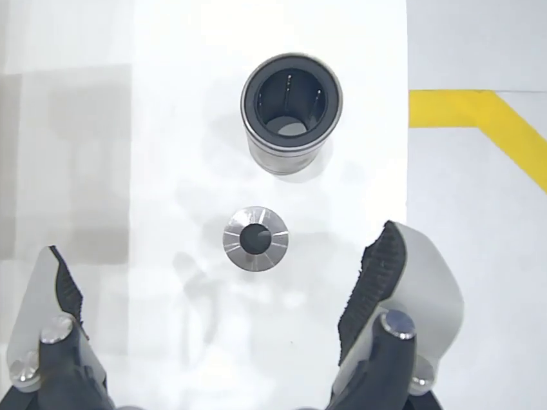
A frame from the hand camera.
How much is the width of the small metal collet? Use cm.
Roughly 3.7 cm.
In this picture, how far from the camera is the small metal collet? Use cm.
Roughly 17.7 cm.
Kindly provide the distance between the small metal collet at (257, 238) and the larger bearing sleeve at (290, 112). Use cm.
Roughly 9.8 cm.
